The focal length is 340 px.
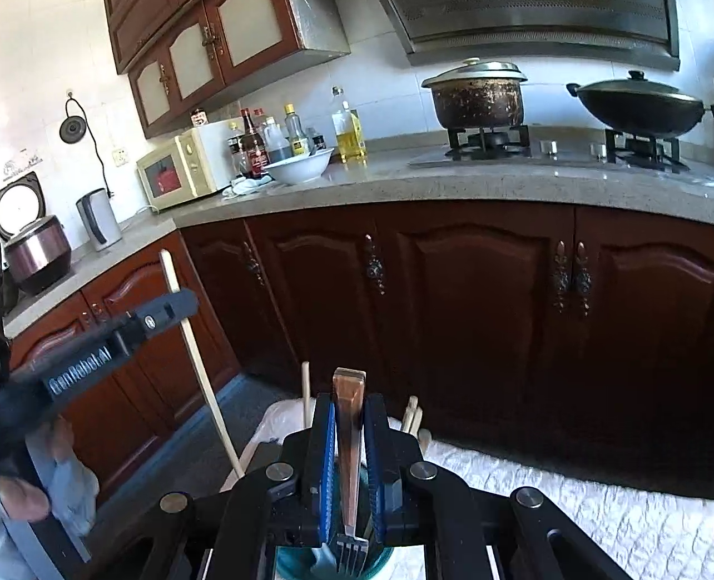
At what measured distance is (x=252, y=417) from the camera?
1.241 metres

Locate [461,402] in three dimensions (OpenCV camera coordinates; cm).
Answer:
(27.6, 29.0, 83.9)

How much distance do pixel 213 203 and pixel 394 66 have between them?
0.765 m

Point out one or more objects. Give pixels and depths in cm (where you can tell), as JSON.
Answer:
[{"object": "metal fork", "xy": [351, 456]}, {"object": "kitchen counter", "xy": [450, 183], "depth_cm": 56.6}, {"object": "white quilted cloth", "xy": [588, 522], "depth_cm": 22.7}]

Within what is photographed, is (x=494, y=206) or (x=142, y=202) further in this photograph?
(x=142, y=202)

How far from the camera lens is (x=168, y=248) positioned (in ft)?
3.522

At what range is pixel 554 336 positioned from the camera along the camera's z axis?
61.1 cm

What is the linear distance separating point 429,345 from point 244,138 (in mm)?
952

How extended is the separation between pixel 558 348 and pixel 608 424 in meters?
0.269

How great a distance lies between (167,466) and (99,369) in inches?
51.12

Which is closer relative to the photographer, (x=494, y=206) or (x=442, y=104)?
(x=494, y=206)

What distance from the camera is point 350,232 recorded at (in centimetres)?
75.4

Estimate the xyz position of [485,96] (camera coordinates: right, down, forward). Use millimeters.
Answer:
(272, -411, 605)

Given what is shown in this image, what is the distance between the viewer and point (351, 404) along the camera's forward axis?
11.0 centimetres

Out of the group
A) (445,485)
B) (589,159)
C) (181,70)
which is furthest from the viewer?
(181,70)

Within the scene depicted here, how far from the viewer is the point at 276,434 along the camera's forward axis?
0.461 m

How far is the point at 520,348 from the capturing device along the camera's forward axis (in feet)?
2.201

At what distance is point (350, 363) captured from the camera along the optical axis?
99.2 centimetres
